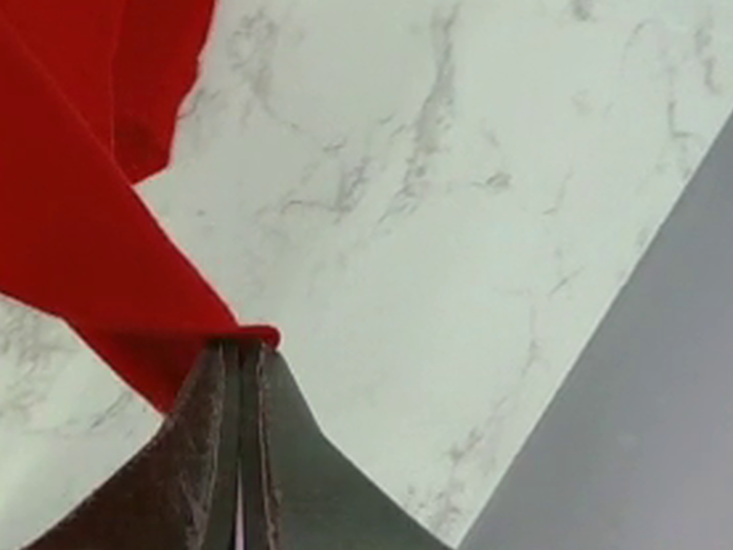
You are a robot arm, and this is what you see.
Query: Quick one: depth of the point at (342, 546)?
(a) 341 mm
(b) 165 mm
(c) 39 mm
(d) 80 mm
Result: d
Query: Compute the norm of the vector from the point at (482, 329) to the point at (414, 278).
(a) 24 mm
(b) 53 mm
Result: b
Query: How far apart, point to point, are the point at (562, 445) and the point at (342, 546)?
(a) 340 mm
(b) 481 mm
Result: b
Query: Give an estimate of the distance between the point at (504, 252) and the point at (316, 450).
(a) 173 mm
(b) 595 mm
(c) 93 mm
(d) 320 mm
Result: d
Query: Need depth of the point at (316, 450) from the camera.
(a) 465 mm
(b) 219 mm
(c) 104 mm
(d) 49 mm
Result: c
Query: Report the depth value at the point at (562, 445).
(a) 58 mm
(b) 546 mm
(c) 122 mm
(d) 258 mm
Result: b
